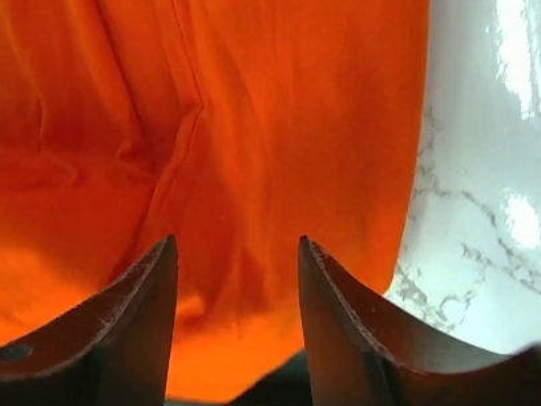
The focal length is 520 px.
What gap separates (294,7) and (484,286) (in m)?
0.122

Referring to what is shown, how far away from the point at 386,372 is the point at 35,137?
18.6cm

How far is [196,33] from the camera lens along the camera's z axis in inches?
6.69

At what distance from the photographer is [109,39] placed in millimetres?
190

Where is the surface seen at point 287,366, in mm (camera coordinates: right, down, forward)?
(8, 75, 245)

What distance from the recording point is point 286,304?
18.6cm

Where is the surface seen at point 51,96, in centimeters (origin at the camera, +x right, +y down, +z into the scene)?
(-8.5, -4.1, 19.5)

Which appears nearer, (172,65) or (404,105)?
(404,105)

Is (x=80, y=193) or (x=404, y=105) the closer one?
(x=404, y=105)

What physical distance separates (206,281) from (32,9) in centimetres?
11.9

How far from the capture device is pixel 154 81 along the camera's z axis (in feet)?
0.633

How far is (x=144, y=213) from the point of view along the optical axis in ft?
0.627

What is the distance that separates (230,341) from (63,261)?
6.4 centimetres

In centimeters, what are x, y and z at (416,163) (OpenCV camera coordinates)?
(5.1, -1.4, 18.3)

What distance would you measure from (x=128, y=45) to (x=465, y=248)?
145mm

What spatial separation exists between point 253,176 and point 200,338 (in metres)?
0.059

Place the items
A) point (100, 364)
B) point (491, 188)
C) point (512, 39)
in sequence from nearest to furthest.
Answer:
point (100, 364), point (512, 39), point (491, 188)

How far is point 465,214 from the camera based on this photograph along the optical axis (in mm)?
186

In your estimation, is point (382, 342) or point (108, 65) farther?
point (108, 65)

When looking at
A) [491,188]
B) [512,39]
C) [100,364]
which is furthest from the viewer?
[491,188]

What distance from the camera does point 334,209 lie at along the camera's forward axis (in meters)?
0.178

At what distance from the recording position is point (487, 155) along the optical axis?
0.573ft

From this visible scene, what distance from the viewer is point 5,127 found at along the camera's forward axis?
0.213 metres
